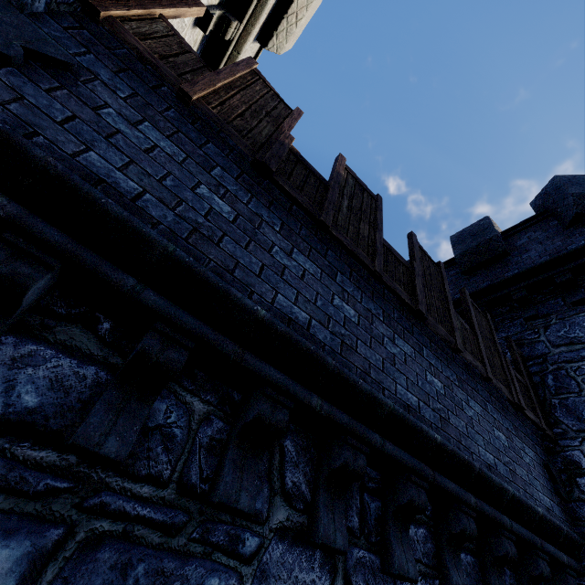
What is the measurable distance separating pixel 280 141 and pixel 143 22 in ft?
5.79

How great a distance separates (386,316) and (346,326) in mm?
997

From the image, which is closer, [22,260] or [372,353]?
[22,260]

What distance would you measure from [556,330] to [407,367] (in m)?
5.96

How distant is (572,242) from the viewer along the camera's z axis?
765 centimetres

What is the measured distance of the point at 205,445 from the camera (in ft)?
7.50

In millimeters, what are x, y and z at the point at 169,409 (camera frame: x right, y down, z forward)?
(-939, 897, 2234)

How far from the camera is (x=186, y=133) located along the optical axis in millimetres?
3051

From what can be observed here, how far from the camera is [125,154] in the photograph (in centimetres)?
242

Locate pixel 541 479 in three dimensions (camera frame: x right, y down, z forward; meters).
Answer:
(4.38, 3.29, 5.14)

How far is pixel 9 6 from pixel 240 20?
4.50 meters

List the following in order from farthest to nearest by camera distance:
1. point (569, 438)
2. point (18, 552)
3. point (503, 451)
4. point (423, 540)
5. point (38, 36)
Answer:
point (569, 438) > point (503, 451) > point (423, 540) > point (38, 36) > point (18, 552)

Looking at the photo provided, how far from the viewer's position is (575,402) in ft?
20.0

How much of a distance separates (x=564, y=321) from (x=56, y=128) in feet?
32.6

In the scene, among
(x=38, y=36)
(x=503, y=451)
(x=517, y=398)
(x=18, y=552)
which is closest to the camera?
(x=18, y=552)

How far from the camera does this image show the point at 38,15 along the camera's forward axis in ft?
8.14

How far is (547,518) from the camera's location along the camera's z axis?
4.44 m

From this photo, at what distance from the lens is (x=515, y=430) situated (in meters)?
5.37

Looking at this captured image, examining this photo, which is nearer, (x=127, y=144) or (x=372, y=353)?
(x=127, y=144)

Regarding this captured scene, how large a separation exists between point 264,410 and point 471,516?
3168mm

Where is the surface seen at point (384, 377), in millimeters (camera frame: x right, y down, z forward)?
(1072, 987, 3414)

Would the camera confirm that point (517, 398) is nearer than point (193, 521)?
No

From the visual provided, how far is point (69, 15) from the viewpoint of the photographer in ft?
8.89
